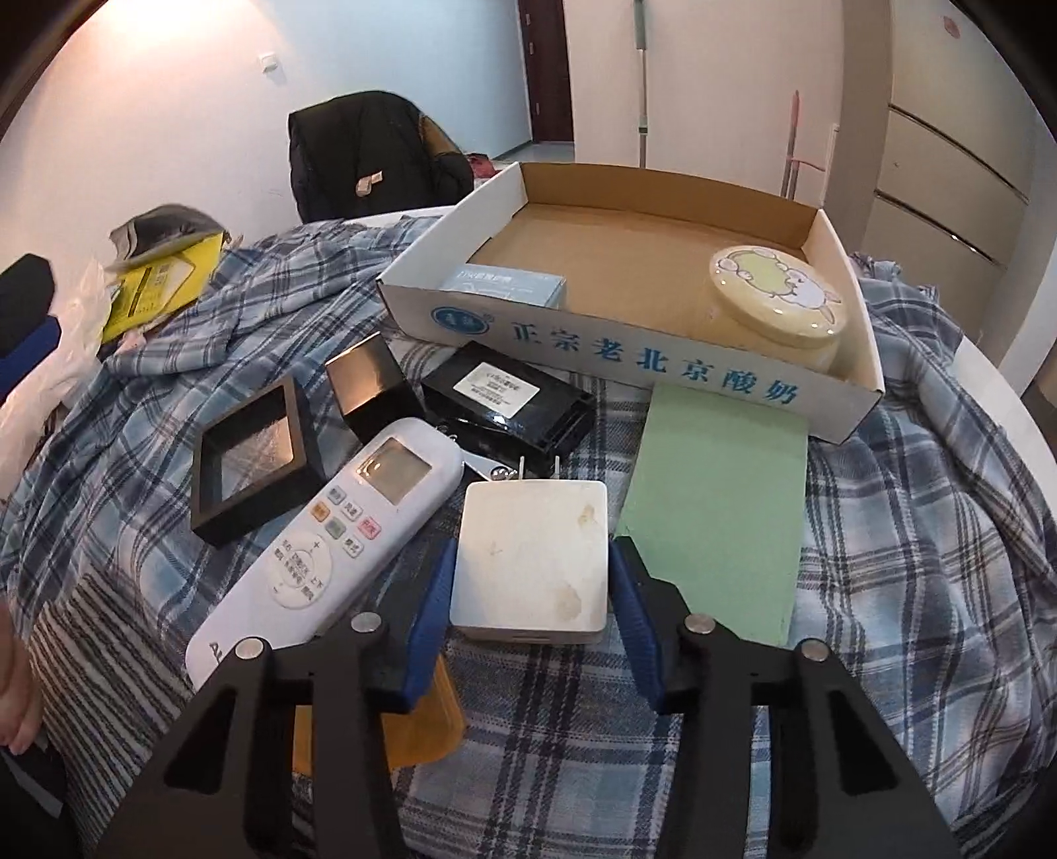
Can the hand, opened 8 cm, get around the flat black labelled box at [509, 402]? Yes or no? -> Yes.
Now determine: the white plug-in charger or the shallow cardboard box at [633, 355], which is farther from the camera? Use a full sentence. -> Of the white plug-in charger and the shallow cardboard box at [633, 355], the one farther from the camera is the shallow cardboard box.
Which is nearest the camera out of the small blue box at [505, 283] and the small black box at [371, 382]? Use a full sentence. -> The small blue box at [505, 283] and the small black box at [371, 382] differ in depth, and the closer of them is the small black box.
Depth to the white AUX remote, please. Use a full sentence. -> Looking through the camera, the white AUX remote is about 13.0 cm away.
